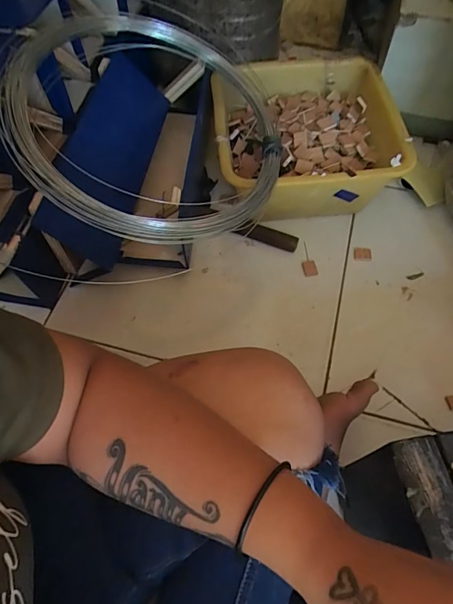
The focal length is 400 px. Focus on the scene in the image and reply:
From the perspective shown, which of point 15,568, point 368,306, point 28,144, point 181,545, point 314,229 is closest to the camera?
point 15,568

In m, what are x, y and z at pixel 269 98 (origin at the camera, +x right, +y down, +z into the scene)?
(0.074, -0.349, 0.685)

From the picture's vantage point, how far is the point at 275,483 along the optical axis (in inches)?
9.17

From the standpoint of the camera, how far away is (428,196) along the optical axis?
0.688 meters

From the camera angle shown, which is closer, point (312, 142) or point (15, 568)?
point (15, 568)

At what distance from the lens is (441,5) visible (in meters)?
0.609

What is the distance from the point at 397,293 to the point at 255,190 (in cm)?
26.2

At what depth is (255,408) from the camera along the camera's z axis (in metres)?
0.315

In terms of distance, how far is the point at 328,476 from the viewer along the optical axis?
0.330 m

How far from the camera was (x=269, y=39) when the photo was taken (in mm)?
680

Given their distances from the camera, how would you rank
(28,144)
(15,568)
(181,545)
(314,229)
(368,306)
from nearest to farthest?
(15,568) < (181,545) < (28,144) < (368,306) < (314,229)

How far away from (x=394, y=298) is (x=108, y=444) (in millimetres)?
470

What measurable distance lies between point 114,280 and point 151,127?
25.4 centimetres

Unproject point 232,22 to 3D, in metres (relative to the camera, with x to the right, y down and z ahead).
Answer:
(0.009, -0.431, 0.616)

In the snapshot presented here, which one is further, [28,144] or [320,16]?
[320,16]

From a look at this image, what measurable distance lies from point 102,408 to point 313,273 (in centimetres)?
42.2

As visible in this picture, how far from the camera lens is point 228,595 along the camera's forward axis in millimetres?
292

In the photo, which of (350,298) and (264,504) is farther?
(350,298)

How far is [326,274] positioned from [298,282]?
46 millimetres

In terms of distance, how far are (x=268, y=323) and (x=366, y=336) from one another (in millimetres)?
137

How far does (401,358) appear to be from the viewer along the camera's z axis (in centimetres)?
53.4

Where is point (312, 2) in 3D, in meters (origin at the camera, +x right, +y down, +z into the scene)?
(0.189, -0.661, 0.880)

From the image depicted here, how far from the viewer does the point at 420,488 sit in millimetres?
276
